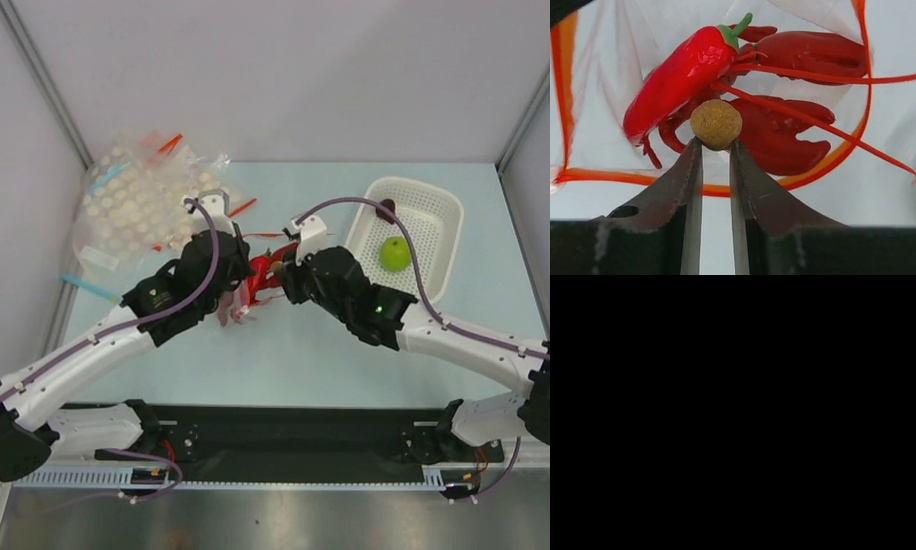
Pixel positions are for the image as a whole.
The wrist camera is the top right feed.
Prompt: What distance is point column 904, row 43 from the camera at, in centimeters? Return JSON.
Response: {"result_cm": 42.5}

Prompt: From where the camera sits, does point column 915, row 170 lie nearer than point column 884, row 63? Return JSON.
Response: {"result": true}

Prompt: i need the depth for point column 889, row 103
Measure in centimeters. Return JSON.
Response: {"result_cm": 39.5}

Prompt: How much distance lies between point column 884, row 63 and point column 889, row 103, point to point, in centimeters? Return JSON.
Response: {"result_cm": 5.7}

